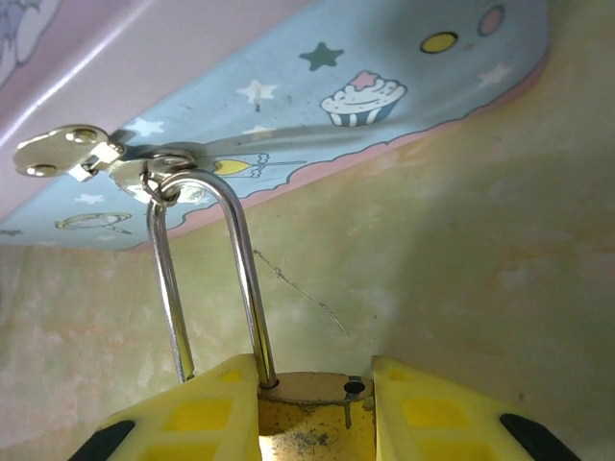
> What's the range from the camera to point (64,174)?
7.9 cm.
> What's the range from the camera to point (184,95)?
6.2 cm.
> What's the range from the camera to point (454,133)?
9.4 cm.
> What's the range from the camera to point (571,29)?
8.3 cm.
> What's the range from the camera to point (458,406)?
6.9 cm.
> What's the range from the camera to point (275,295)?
12.0 cm.
